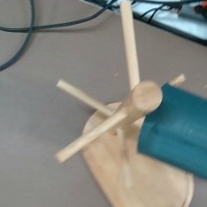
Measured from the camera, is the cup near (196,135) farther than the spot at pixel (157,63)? No.
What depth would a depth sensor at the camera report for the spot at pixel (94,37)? 22.9 in.
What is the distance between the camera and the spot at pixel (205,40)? 23.6 in.
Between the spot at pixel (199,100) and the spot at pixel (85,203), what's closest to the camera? The spot at pixel (199,100).
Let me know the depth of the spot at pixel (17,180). 21.0 in.
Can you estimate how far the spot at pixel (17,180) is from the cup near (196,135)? 12.9 in.
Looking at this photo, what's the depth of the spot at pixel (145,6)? 23.7 in.
